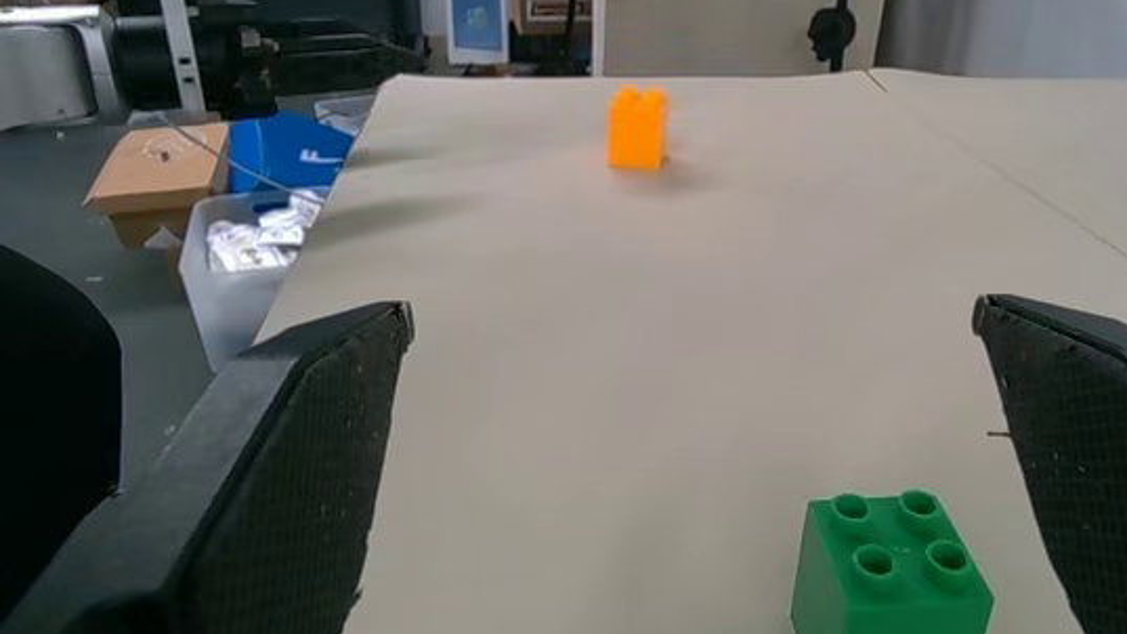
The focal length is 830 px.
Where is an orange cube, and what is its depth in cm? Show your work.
Pixel: (636, 135)
Edge pixels: (638, 91), (638, 168)
Size in the image = 168 - 91 = 77 px
Physical size ≈ 4.5 cm
Distance from the camera = focal length × physical size / size in the image = 830 × 4.5 / 77 = 48.5 cm
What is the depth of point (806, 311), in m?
0.342
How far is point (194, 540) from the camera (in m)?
0.057
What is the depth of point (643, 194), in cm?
45.4
